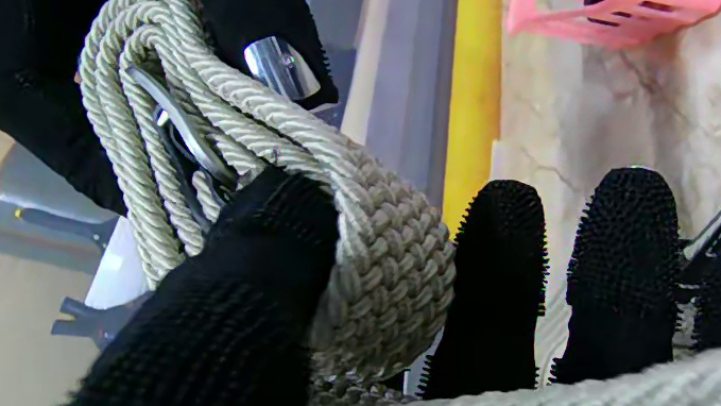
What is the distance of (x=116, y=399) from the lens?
0.064 metres

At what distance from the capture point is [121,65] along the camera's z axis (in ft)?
0.469

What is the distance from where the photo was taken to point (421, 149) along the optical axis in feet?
1.978

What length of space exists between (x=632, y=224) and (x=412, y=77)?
0.568 m

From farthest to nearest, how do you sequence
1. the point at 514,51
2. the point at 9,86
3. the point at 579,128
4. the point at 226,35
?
the point at 514,51
the point at 579,128
the point at 9,86
the point at 226,35

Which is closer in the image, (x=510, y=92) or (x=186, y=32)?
(x=186, y=32)

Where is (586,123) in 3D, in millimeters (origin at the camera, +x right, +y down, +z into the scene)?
(165, -58, 413)

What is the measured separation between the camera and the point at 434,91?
65.1cm

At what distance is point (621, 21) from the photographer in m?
0.316

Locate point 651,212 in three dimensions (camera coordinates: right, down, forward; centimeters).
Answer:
(5.5, 0.1, 10.3)

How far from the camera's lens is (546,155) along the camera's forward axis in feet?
1.593

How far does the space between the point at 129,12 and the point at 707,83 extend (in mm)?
255

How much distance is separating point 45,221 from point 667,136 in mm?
427

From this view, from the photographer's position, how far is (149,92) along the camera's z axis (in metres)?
0.139

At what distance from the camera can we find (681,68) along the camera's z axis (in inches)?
11.67

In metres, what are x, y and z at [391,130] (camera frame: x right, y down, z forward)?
(0.034, -0.072, 0.605)

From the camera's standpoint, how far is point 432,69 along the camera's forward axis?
26.31 inches

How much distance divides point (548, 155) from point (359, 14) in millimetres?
306

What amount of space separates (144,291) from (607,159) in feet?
1.119

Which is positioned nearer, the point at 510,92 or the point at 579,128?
the point at 579,128

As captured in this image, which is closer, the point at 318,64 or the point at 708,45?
the point at 318,64

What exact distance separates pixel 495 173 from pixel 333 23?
0.782ft

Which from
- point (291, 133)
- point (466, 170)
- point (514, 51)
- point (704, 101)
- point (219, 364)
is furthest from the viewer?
point (514, 51)
